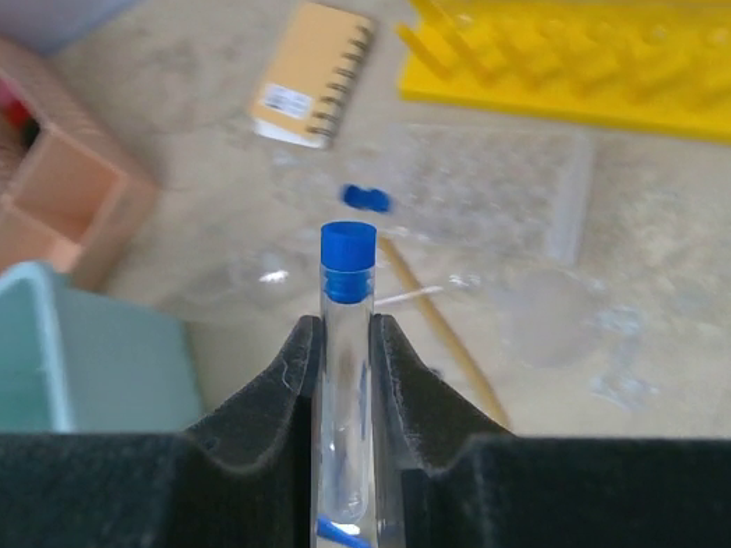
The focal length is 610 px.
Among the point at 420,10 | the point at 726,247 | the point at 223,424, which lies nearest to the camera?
the point at 223,424

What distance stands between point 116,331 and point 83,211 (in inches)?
8.24

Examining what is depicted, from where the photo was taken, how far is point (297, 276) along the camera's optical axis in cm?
47.1

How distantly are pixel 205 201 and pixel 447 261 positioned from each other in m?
0.24

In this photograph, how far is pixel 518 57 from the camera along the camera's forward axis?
0.39 meters

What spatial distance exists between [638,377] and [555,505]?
346 mm

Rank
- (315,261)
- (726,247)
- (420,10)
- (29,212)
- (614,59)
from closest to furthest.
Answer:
(726,247), (614,59), (420,10), (315,261), (29,212)

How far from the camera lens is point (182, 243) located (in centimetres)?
54.1

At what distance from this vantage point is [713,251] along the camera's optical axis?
1.101ft

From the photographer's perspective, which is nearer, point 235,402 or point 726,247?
point 235,402

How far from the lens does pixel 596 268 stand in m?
0.36

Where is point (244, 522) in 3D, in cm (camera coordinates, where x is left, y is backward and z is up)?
(1.0, -5.0, -2.0)

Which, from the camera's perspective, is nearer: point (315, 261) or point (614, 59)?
point (614, 59)

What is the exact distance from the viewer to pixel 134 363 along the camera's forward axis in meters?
0.44

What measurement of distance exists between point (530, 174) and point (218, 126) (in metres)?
0.29

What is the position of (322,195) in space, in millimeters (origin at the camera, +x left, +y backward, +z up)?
(34, -472, 61)

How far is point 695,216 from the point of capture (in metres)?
0.34

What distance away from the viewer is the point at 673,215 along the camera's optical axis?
1.144ft

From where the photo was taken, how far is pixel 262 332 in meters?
0.48

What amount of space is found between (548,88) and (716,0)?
0.387ft

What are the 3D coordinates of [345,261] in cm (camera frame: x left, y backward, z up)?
(0.5, -13.5, 0.3)

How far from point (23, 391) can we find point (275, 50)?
38.2 centimetres

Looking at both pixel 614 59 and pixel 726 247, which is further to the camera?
pixel 614 59
